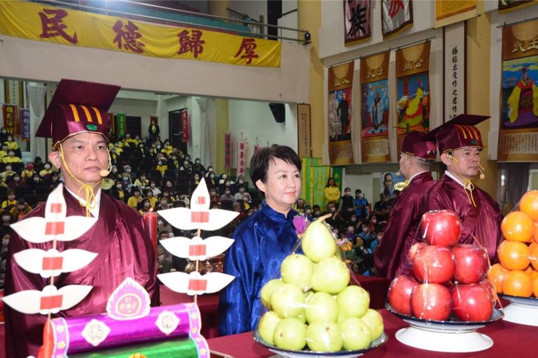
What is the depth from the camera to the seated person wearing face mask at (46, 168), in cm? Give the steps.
Opposite edges: (49, 162), (41, 176)
True size across the line of sight ≈ 29.9 cm
Size in the image = √((49 - 41)² + (176 - 162)²) = 16 px
Focal length ≈ 540 px
Depth = focal length × true size / size in the image = 540 × 29.9 / 16 = 1009.1 cm
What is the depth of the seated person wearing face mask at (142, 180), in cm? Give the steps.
Opposite edges: (141, 172), (141, 189)
True size across the line of sight ≈ 33.3 cm
Size in the image = 189 - 172 = 17 px
Depth = focal length × true size / size in the image = 540 × 33.3 / 17 = 1057.8 cm
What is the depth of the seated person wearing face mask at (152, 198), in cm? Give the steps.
Opposite edges: (146, 189), (155, 207)
True size across the line of sight ≈ 34.3 cm
Size in the image = √((155 - 146)² + (207 - 189)²) = 20 px
Depth = focal length × true size / size in the image = 540 × 34.3 / 20 = 926.1 cm
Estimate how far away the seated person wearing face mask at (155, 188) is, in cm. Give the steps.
Opposite edges: (150, 182), (159, 194)
True size across the line of sight ≈ 28.9 cm
Size in the image = √((159 - 150)² + (194 - 182)²) = 15 px
Depth = focal length × true size / size in the image = 540 × 28.9 / 15 = 1040.4 cm
